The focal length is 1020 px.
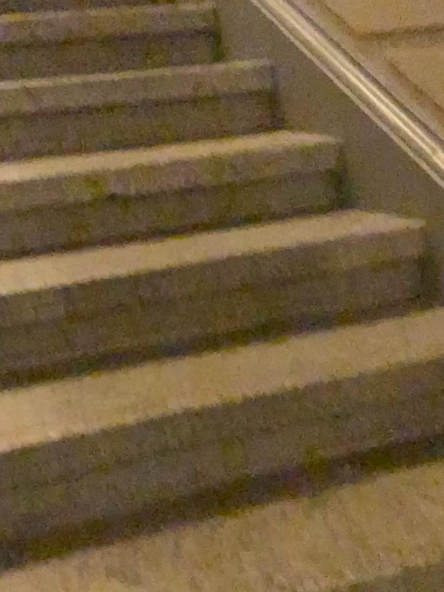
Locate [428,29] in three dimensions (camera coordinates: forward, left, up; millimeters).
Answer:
(1970, -388, 498)

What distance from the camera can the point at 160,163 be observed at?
2169 millimetres

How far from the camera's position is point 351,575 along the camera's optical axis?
130 cm

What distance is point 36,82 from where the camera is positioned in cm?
233

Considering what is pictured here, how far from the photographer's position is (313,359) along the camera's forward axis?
163 cm

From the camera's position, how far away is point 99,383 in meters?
1.55

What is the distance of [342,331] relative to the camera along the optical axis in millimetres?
1768

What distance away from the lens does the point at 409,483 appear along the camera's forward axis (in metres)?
1.49

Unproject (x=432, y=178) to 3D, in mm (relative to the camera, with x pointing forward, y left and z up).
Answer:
(1955, -399, 221)

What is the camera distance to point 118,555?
1.37m

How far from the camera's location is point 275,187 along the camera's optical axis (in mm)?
2271

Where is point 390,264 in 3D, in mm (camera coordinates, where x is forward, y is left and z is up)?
(1998, -327, 61)
